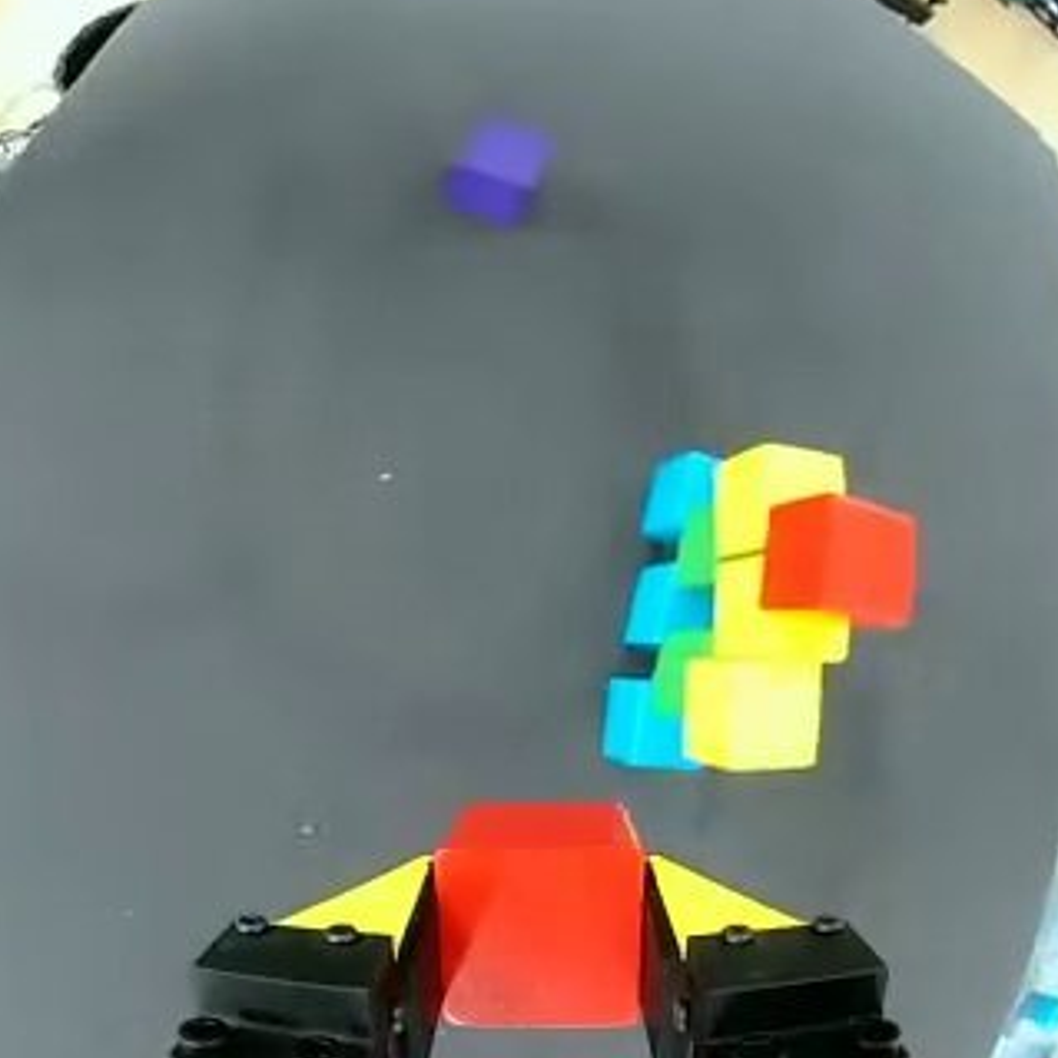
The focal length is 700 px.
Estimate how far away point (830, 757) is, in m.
0.291
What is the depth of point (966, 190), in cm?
35.5
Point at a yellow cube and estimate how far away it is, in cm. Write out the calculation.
Position in the image: (754, 718)
Edge pixels: (752, 661), (752, 767)
Apparent size = 767 - 661 = 106 px
Actual size ≈ 2.9 cm
Distance from the camera = focal length · actual size / apparent size = 700 · 2.9 / 106 = 19.2 cm
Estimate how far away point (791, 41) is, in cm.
32.3
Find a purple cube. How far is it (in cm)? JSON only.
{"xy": [495, 174], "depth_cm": 23.2}
